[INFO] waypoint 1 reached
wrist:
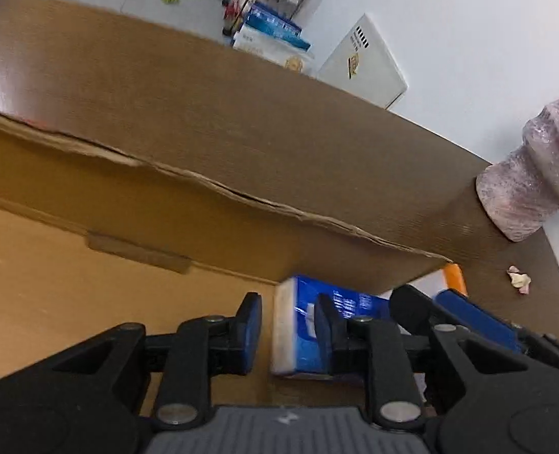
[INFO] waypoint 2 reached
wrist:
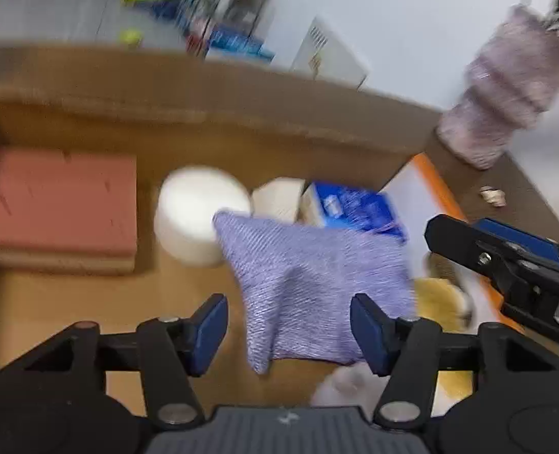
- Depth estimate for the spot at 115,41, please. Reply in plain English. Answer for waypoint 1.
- The camera is 26.0 centimeters from the spot at 115,41.
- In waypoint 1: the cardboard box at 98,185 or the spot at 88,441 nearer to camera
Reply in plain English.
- That would be the spot at 88,441.
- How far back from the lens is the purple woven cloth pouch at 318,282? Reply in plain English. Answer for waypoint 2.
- Looks like 21.2 centimeters.
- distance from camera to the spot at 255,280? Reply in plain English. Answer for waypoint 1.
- It's roughly 21.5 centimeters from the lens.
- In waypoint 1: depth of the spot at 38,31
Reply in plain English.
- Roughly 22.3 centimeters.
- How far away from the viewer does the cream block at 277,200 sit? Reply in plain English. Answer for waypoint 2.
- Roughly 25.0 centimeters.
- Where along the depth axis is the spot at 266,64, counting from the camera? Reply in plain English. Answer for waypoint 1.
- The depth is 34.5 centimeters.
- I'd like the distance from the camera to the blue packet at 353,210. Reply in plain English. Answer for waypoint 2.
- The depth is 28.7 centimeters.
